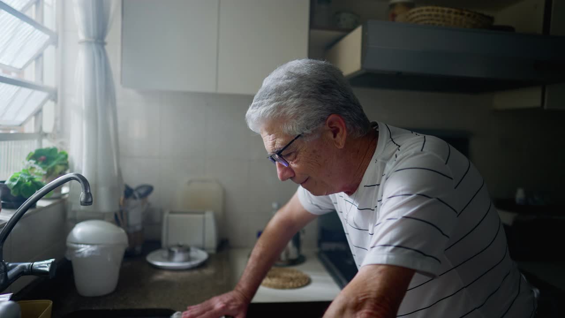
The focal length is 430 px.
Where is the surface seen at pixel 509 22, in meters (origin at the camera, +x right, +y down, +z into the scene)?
(1.20, -0.72, 2.25)

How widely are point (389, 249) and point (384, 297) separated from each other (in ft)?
0.27

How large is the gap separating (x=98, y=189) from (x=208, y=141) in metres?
0.68

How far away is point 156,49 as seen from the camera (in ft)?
5.91

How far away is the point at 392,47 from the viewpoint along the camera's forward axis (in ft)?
5.27

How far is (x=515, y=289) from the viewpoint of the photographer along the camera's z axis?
1.07 metres

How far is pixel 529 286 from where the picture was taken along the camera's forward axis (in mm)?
1146

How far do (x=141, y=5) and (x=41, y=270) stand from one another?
3.95ft

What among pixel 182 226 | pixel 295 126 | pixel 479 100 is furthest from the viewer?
pixel 479 100

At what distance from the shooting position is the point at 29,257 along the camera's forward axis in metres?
1.36

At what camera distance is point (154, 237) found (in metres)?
2.18

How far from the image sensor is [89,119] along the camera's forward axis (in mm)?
1616

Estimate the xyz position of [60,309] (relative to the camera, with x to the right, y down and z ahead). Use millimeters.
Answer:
(-680, 461, 1307)

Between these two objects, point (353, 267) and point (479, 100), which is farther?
point (479, 100)

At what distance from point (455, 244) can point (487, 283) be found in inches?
5.9

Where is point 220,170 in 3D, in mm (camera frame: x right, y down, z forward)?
(-322, 58, 2201)

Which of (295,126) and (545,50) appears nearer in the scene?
(295,126)

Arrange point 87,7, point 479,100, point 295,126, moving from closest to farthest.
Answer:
point 295,126 → point 87,7 → point 479,100

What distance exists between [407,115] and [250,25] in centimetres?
100

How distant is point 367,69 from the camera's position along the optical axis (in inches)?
63.6

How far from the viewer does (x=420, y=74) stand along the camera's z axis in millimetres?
1668

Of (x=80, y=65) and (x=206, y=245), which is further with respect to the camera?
(x=206, y=245)

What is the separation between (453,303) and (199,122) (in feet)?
5.03
